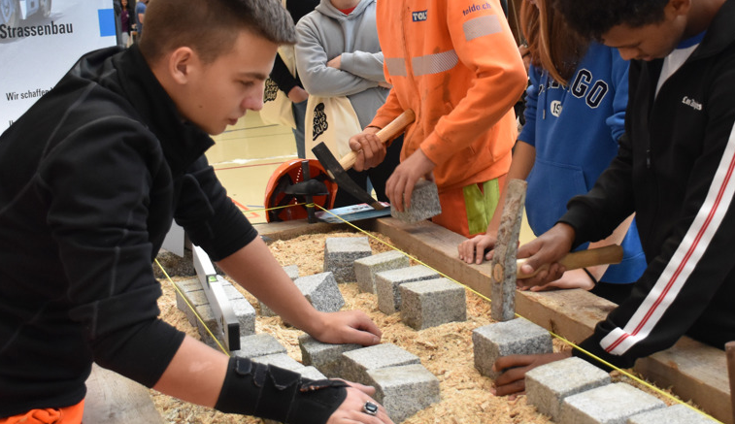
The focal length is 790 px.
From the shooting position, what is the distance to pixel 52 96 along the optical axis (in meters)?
1.29

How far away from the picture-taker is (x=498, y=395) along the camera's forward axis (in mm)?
1654

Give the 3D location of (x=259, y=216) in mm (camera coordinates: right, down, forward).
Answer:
(-825, 37, 6079)

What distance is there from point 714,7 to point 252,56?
842mm

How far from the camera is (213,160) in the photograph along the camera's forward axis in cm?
955

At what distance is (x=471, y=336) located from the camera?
77.0 inches

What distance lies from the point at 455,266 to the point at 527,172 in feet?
1.32

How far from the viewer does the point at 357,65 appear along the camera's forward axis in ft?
12.0

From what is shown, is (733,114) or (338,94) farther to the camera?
(338,94)

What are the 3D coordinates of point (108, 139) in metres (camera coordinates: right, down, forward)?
(-0.38, -0.11, 1.18)

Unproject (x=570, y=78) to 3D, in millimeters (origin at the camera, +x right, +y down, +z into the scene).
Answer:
(557, -368, 2173)

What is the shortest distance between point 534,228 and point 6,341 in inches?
65.5

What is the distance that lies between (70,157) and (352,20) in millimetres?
2808

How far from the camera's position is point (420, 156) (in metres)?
2.43

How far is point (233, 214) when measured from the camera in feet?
5.82

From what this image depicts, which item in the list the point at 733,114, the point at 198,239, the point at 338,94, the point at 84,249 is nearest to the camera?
the point at 84,249

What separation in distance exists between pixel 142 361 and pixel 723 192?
40.1 inches

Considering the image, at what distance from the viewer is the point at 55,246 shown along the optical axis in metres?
1.25

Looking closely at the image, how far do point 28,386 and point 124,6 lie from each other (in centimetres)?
1477

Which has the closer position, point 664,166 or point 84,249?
point 84,249

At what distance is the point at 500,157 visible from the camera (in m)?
2.72

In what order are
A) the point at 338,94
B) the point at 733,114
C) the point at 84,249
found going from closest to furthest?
the point at 84,249, the point at 733,114, the point at 338,94
